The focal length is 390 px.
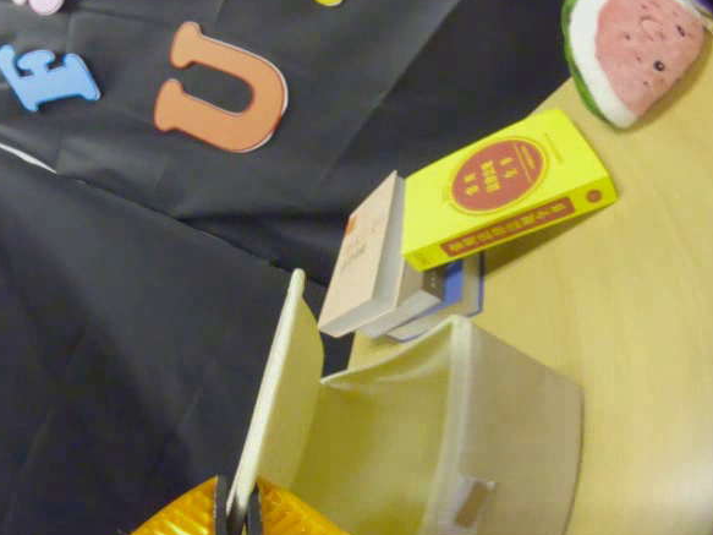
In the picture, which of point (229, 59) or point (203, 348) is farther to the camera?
point (203, 348)

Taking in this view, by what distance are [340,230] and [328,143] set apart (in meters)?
0.272

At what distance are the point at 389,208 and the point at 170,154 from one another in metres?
0.668

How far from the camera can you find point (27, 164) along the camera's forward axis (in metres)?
1.015

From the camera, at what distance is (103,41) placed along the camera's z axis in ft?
2.196

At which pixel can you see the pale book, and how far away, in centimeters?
(365, 258), 62.8 centimeters

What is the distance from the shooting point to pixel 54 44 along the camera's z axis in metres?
0.663

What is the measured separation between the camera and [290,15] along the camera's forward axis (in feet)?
1.989

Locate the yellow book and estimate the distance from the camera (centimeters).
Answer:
(509,187), 44.4 centimeters

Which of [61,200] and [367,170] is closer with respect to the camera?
[367,170]

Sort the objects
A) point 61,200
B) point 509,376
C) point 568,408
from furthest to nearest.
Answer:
point 61,200 → point 568,408 → point 509,376

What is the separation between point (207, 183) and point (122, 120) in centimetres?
32.6

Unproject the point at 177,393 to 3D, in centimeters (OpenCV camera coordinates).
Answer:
(-46.1, 38.3, 91.5)

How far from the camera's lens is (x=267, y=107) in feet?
2.601

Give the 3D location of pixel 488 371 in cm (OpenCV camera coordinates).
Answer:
(8.0, 6.5, 21.3)

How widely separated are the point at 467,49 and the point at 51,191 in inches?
51.29

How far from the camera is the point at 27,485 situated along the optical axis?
0.591 metres

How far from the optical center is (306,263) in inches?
44.65

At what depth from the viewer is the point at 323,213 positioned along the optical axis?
0.991 m

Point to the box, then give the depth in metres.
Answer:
[450, 445], 0.177 metres
